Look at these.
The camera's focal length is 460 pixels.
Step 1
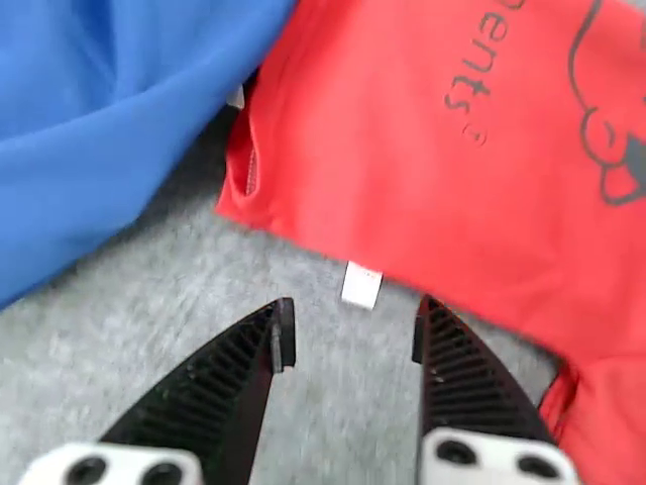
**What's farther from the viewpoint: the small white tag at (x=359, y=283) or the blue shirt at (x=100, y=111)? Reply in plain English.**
Between the blue shirt at (x=100, y=111) and the small white tag at (x=359, y=283), the one that lies farther from the camera is the small white tag.

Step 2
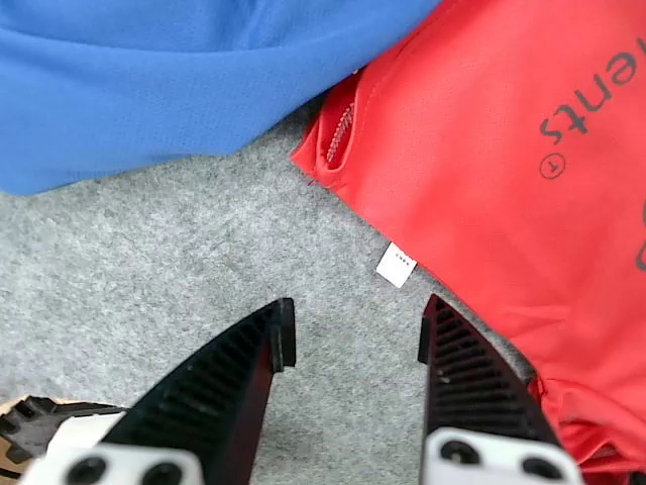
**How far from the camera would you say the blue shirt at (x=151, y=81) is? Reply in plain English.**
The camera sees the blue shirt at (x=151, y=81) at a depth of 13.7 centimetres.

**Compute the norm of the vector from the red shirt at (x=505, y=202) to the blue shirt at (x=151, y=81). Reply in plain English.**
The actual distance between the red shirt at (x=505, y=202) and the blue shirt at (x=151, y=81) is close to 14.5 centimetres.

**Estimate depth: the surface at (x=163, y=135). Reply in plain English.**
Seen from the camera, the surface at (x=163, y=135) lies at a depth of 14.6 centimetres.

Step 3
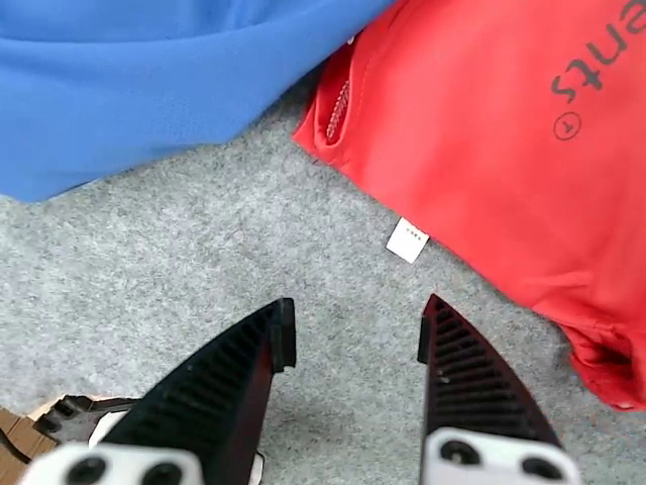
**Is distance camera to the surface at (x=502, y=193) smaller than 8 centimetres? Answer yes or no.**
No

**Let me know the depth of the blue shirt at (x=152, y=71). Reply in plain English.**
The blue shirt at (x=152, y=71) appears at a camera distance of 13.6 centimetres.

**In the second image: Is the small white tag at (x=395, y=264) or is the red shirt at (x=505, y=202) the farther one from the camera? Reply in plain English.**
Of the small white tag at (x=395, y=264) and the red shirt at (x=505, y=202), the more remote from the camera is the small white tag.

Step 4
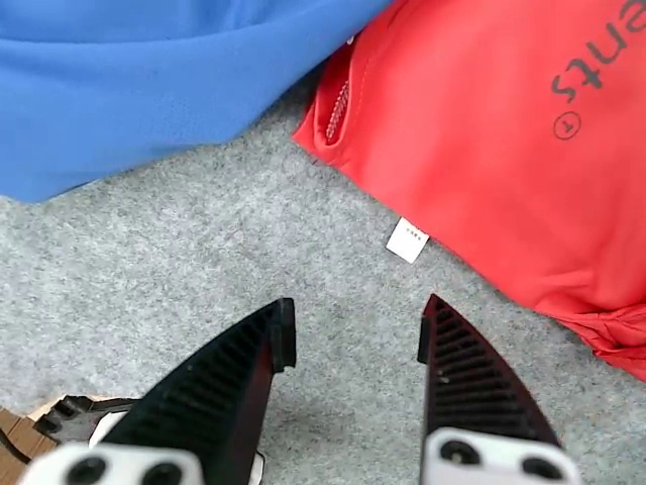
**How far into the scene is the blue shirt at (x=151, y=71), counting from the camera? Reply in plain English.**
The distance from the camera to the blue shirt at (x=151, y=71) comes out to 13.6 centimetres.

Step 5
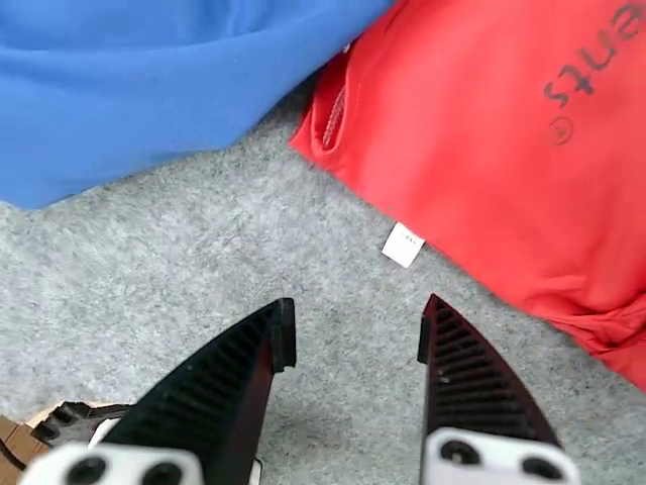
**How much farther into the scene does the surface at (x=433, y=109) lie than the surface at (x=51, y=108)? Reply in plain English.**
The additional distance from the camera to the surface at (x=433, y=109), beyond the surface at (x=51, y=108), is 3.6 centimetres.

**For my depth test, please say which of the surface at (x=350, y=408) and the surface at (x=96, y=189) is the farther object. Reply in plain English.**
Of the pair the surface at (x=350, y=408) and the surface at (x=96, y=189), the one farther out is the surface at (x=350, y=408).

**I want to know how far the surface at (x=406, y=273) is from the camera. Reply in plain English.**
The surface at (x=406, y=273) is at a depth of 22.9 centimetres.

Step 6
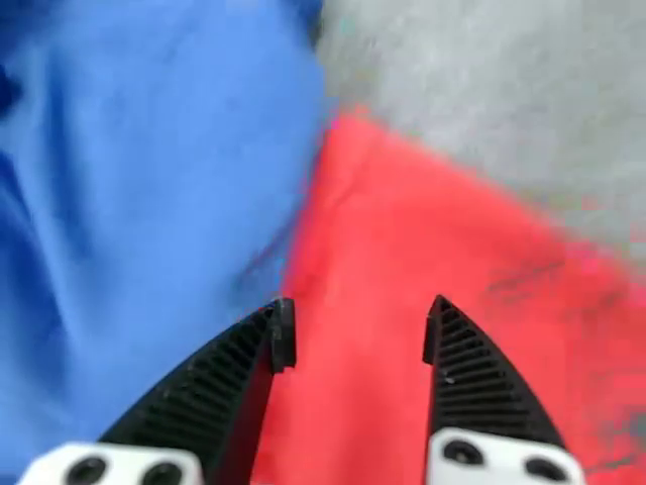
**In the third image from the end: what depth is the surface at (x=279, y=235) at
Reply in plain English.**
The surface at (x=279, y=235) appears at a camera distance of 21.9 centimetres.

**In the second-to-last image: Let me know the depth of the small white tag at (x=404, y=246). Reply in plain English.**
The small white tag at (x=404, y=246) lies at roughly 22.3 centimetres from the camera.

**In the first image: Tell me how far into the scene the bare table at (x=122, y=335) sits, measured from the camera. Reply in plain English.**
The range from the camera to the bare table at (x=122, y=335) is 20.7 centimetres.

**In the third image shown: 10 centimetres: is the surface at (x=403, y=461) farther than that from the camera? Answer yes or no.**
Yes

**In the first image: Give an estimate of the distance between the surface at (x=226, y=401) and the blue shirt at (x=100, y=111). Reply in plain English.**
The surface at (x=226, y=401) and the blue shirt at (x=100, y=111) are 9.9 centimetres apart.

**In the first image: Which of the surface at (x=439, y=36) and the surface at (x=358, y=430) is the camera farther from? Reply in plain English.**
For the surface at (x=439, y=36) versus the surface at (x=358, y=430), the deeper object is the surface at (x=358, y=430).

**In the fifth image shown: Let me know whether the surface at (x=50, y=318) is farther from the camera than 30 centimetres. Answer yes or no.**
No

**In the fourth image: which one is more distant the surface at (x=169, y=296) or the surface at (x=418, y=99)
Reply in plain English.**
Between the surface at (x=169, y=296) and the surface at (x=418, y=99), the one lying at greater depth is the surface at (x=169, y=296).

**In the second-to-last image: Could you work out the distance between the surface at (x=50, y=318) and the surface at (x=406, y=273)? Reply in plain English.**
The estimated distance from the surface at (x=406, y=273) to the surface at (x=50, y=318) is 18.5 centimetres.

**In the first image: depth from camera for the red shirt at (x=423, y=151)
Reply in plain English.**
The distance from the camera to the red shirt at (x=423, y=151) comes out to 18.5 centimetres.

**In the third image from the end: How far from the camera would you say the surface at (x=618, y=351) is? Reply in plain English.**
The surface at (x=618, y=351) appears at a camera distance of 22.5 centimetres.

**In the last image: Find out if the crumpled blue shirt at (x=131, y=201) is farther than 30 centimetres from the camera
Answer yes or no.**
No

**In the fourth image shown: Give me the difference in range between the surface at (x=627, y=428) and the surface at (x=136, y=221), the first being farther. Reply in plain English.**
Seen from the camera, the surface at (x=627, y=428) lies further off than the surface at (x=136, y=221) by about 5.6 centimetres.

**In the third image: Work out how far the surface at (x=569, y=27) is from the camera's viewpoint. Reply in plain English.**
The distance between the lens and the surface at (x=569, y=27) is 16.7 centimetres.

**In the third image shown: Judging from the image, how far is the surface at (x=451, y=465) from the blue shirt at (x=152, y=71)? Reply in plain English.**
From the surface at (x=451, y=465) to the blue shirt at (x=152, y=71) it is 12.6 centimetres.

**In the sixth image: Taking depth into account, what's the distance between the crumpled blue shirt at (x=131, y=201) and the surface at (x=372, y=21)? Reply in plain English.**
From the crumpled blue shirt at (x=131, y=201) to the surface at (x=372, y=21) it is 10.2 centimetres.

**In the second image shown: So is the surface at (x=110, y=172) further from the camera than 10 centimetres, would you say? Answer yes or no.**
Yes

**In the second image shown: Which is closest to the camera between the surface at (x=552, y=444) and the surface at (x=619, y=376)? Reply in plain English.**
The surface at (x=552, y=444) and the surface at (x=619, y=376) differ in depth, and the closer of them is the surface at (x=552, y=444).

